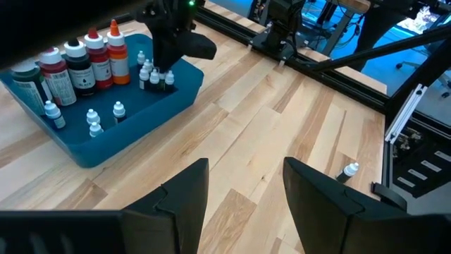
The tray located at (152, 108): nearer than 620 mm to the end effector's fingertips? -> yes
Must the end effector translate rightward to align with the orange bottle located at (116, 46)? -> no
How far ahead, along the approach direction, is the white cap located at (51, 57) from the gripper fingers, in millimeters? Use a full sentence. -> In the gripper's forward direction, the gap from the tips to the white cap located at (51, 57) measures 242 mm.
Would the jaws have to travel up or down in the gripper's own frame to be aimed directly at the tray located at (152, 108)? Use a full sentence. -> In the gripper's own frame, pointing straight at the tray located at (152, 108) requires the gripper to move down.
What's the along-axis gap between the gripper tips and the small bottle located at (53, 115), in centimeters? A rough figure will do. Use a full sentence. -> For the fingertips to be even with the small bottle located at (53, 115), the arm must advance 22 cm.
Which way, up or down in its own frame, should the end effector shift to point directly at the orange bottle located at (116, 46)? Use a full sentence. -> To aim directly at the orange bottle located at (116, 46), the end effector must shift, in its own frame, up.
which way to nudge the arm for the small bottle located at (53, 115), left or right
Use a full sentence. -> With respect to the fingers, the small bottle located at (53, 115) is located on the left.
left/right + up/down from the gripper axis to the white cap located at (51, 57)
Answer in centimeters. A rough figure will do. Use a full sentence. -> Aligning the claw with the white cap located at (51, 57) in the tool frame takes 26 cm left and 4 cm up.
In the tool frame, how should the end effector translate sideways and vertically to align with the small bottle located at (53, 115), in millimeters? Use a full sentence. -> To center the small bottle located at (53, 115) on the tool axis, the gripper moves 268 mm left and 40 mm down.
